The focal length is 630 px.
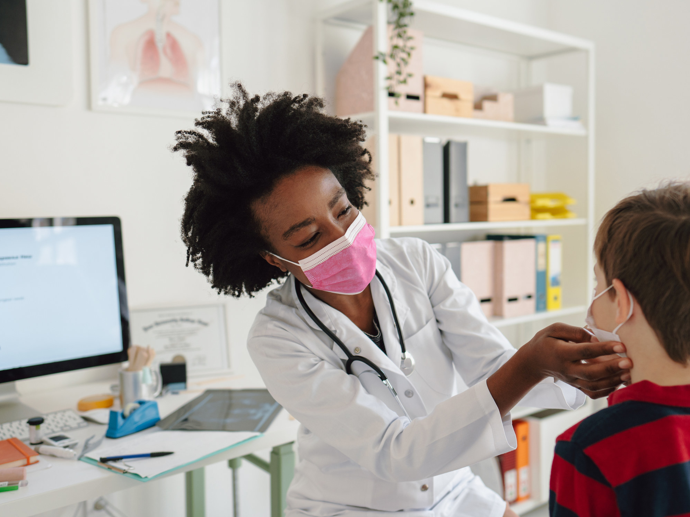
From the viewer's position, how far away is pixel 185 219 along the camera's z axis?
1366mm

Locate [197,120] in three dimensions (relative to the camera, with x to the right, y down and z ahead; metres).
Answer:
(-0.31, -0.29, 1.34)

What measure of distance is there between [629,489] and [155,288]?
5.38 ft

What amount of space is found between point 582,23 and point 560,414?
188 cm

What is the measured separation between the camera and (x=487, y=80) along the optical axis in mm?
2912

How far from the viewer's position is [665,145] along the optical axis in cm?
266

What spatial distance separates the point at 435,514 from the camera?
50.7 inches

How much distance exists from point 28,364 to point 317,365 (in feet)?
2.64

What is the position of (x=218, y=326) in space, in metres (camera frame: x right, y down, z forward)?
(-0.40, 0.22, 2.05)

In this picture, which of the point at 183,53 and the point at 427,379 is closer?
the point at 427,379

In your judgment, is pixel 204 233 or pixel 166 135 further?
pixel 166 135

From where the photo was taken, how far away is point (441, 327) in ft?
4.60

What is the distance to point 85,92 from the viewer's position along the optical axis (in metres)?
1.92

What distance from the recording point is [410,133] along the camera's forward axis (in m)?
2.61

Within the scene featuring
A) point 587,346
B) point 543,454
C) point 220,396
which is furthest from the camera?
point 543,454

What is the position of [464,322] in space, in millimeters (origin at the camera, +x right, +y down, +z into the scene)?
(267, 142, 1375)

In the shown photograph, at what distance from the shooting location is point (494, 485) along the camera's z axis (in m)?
1.63

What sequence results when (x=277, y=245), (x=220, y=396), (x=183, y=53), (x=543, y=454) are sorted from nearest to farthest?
(x=277, y=245), (x=220, y=396), (x=183, y=53), (x=543, y=454)

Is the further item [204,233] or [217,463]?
[217,463]

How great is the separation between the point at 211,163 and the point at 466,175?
1.37 m

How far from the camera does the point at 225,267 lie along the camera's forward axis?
4.57 feet

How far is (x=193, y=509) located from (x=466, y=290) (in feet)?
3.88

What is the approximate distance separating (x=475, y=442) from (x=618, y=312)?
1.05 ft
